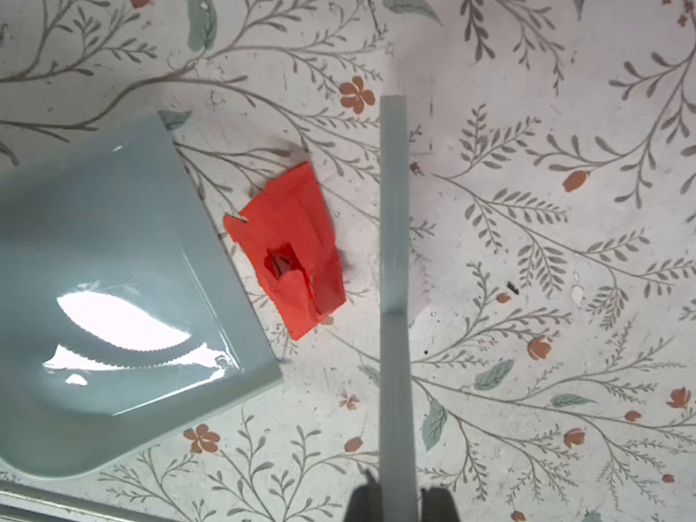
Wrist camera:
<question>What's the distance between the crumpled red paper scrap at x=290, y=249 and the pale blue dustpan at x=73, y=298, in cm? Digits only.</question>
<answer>11.0</answer>
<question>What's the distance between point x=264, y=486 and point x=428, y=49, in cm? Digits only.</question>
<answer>22.8</answer>
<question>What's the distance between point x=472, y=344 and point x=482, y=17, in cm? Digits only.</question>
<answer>14.0</answer>
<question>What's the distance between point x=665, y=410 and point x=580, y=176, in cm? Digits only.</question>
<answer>13.1</answer>
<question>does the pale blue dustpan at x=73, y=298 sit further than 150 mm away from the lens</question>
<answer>Yes.</answer>
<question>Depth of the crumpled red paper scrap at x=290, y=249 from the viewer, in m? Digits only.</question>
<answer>0.222</answer>
